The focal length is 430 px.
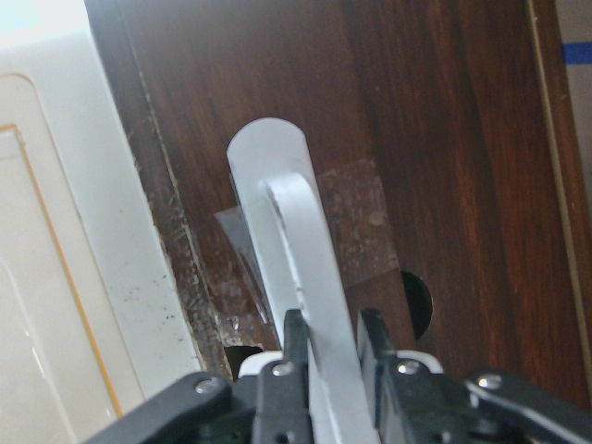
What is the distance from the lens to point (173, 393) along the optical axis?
100 millimetres

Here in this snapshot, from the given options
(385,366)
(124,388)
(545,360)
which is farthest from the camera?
(545,360)

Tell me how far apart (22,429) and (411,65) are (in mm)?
230

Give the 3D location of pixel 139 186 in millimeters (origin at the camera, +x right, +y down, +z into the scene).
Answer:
(-68, -14, 179)

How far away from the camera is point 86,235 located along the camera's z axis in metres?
0.178

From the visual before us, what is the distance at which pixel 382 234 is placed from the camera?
198 mm

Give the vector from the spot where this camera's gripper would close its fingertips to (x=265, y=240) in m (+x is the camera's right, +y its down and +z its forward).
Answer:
(-0.027, -0.030, 0.015)

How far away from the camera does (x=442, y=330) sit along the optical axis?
8.28 inches

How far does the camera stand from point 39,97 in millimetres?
170

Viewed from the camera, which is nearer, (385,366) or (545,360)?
(385,366)

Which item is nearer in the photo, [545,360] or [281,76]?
[281,76]

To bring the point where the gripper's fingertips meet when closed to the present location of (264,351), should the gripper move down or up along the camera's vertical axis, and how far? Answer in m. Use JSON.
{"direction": "down", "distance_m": 0.020}

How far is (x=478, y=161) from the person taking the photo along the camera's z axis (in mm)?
205

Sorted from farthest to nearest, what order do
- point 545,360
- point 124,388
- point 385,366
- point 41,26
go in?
point 545,360 → point 124,388 → point 41,26 → point 385,366

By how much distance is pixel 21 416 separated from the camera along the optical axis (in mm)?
181

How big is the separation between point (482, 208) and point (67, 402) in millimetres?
206

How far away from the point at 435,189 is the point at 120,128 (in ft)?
0.459

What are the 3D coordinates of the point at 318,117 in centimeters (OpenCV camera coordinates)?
(0.6, -4.4, 18.6)

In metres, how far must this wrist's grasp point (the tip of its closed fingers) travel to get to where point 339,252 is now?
0.043

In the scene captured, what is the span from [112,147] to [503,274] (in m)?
0.190

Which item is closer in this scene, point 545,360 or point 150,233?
point 150,233

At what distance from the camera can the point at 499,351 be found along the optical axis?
219mm

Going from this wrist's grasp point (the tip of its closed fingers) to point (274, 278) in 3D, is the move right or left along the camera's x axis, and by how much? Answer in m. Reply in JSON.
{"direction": "left", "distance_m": 0.023}

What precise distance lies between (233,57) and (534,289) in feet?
0.596

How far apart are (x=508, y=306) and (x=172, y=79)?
0.621ft

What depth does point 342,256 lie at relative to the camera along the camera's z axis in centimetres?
19.4

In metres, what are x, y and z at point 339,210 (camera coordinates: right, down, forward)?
(0.016, -0.004, 0.192)
